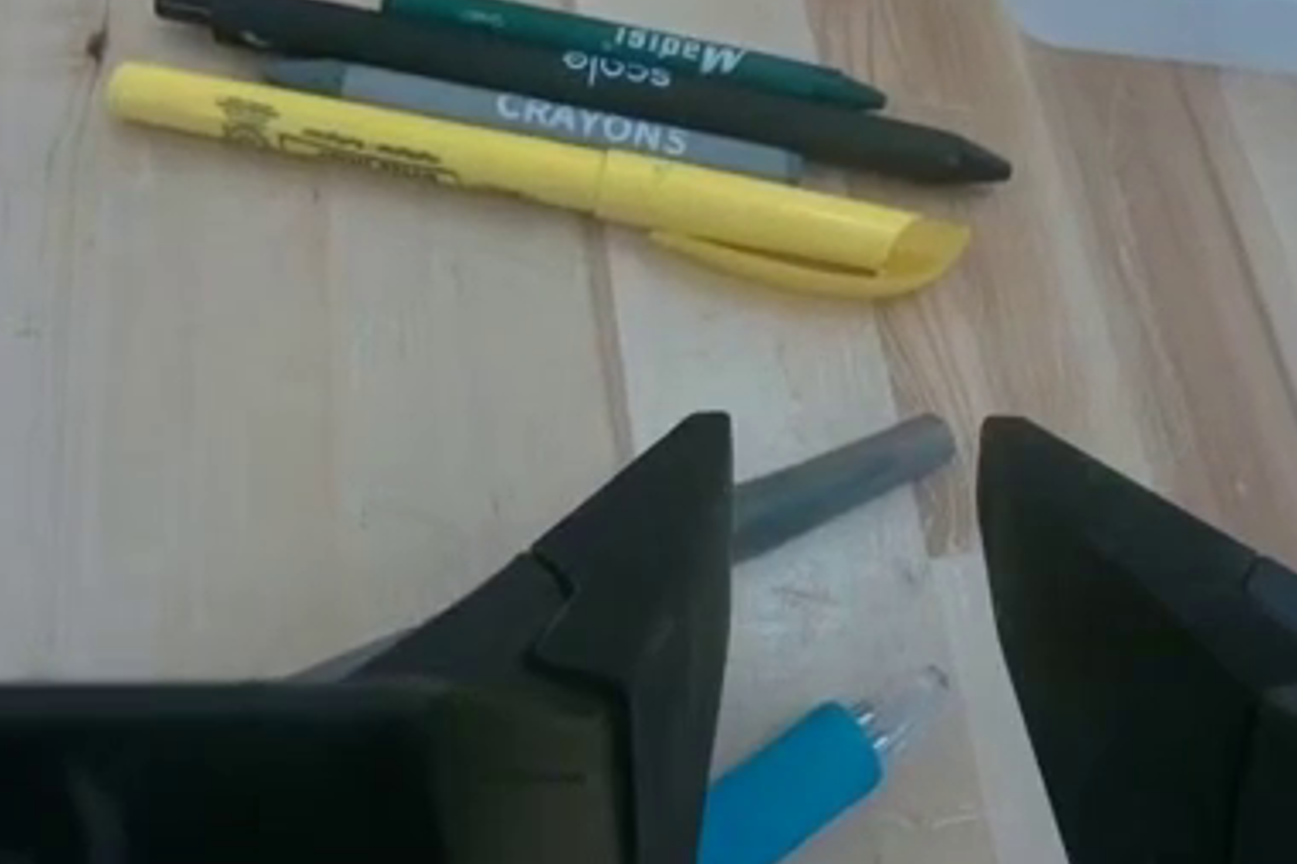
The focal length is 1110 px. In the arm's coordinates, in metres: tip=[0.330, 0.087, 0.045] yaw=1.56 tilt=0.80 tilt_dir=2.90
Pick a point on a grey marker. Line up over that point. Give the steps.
Grey marker: pixel (837, 476)
Going straight down, the gripper lands at: (730, 560)
Gap right in the image ~ 0.017 m
Gap up in the image ~ 0.012 m
Image right, in the arm's axes = (cos(yaw), sin(yaw)) = (cos(1.56), sin(1.56)) = (0.011, 1.000)
Image up, in the arm's axes = (-sin(yaw), cos(yaw)) = (-1.000, 0.011)
Move = gap right * image right + gap up * image up = 0.017 * (0.011, 1.000) + 0.012 * (-1.000, 0.011) = (-0.012, 0.017) m
Target = tip + move = (0.330, 0.087) + (-0.012, 0.017) = (0.318, 0.104) m
Length of the move = sqrt((-0.012)**2 + 0.017**2) = 0.021 m
Lined up to begin with (within 0.02 m)? 0.021 >= 0.02, so no
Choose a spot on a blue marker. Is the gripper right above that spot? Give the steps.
Blue marker: pixel (803, 783)
Going straight down, the gripper lands at: (730, 560)
Gap right in the image ~ 0.009 m
Gap up in the image ~ -0.031 m
Image right, in the arm's axes = (cos(yaw), sin(yaw)) = (cos(1.56), sin(1.56)) = (0.011, 1.000)
Image up, in the arm's axes = (-sin(yaw), cos(yaw)) = (-1.000, 0.011)
Move = gap right * image right + gap up * image up = 0.009 * (0.011, 1.000) + (-0.031) * (-1.000, 0.011) = (0.031, 0.009) m
Target = tip + move = (0.330, 0.087) + (0.031, 0.009) = (0.361, 0.096) m
Length of the move = sqrt(0.031**2 + 0.009**2) = 0.032 m
Lined up (within 0.02 m)? 0.032 >= 0.02, so no
